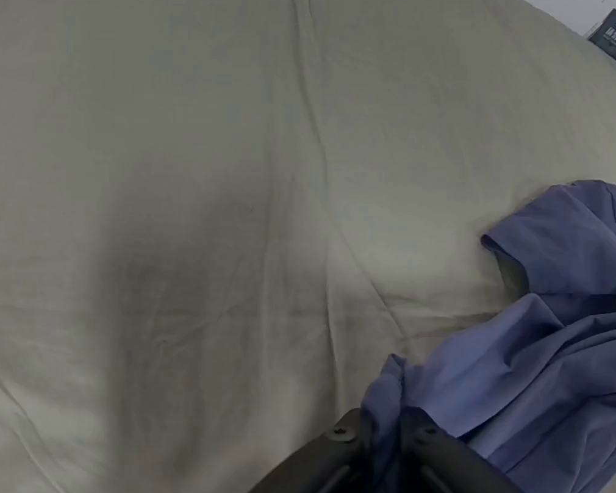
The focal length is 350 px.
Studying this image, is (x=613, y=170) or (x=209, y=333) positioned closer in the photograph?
(x=209, y=333)

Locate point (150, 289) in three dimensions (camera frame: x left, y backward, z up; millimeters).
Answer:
(82, -168, -21)

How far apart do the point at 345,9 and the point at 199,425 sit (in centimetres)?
38.9

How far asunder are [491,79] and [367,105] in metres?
0.182

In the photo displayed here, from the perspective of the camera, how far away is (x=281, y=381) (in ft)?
0.526

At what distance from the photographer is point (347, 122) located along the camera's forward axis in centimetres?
23.9

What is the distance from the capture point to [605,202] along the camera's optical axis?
0.230 meters

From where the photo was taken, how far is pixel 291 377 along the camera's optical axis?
16.1 centimetres

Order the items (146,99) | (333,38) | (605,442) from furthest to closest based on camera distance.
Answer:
(333,38)
(146,99)
(605,442)

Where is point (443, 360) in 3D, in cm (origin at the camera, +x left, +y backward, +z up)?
(-6.2, -14.9, -5.5)

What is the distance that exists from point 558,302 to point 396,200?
0.132m

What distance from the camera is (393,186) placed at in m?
0.220

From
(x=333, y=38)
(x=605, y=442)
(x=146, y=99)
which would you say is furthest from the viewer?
(x=333, y=38)

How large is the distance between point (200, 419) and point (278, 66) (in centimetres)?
24.6

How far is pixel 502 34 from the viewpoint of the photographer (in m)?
0.397

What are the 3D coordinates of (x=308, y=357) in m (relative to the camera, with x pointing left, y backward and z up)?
(0.001, -0.167, -0.055)

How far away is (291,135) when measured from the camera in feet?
0.737

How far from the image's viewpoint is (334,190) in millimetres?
211

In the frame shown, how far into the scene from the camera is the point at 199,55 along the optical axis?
24.8 centimetres

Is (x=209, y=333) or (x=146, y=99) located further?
(x=146, y=99)

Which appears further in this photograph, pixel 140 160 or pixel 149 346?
pixel 140 160

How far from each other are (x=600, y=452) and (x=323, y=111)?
29.7 centimetres

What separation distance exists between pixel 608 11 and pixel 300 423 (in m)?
1.197
